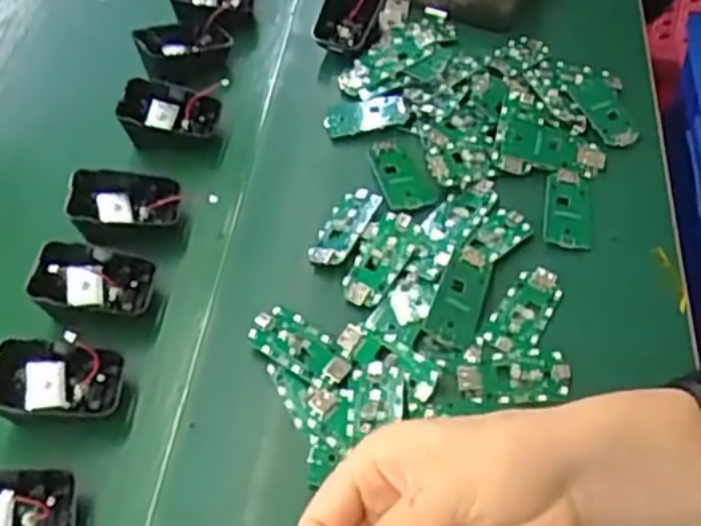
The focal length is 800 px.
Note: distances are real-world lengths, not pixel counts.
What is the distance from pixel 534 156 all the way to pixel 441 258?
113mm

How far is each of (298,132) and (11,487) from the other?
0.990ft

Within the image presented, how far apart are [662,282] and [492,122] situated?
0.168 m

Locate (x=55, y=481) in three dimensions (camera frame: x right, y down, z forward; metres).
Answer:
(-0.153, 0.113, 0.442)

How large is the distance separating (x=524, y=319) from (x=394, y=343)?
8.2 centimetres

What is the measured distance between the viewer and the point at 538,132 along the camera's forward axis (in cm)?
55.3

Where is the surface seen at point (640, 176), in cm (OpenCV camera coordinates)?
(20.5, -6.1, 54.5)

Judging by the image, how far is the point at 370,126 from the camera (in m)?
0.588

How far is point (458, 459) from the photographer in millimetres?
311

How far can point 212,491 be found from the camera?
436 mm

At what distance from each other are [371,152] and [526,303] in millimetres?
158

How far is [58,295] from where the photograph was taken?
1.632ft

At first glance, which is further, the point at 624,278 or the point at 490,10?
the point at 490,10

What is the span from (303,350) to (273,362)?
0.019 metres

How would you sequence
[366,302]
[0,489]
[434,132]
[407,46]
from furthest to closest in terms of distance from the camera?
[407,46], [434,132], [366,302], [0,489]

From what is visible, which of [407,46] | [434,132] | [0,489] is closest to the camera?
[0,489]

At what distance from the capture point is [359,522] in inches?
13.22

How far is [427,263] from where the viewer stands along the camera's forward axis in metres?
0.497

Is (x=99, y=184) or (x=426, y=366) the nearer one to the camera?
(x=426, y=366)

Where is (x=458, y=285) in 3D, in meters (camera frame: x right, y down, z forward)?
(0.067, 0.013, 0.485)

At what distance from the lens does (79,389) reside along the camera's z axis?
0.475 m

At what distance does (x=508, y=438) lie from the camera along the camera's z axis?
0.318 meters

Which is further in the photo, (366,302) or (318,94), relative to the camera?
(318,94)
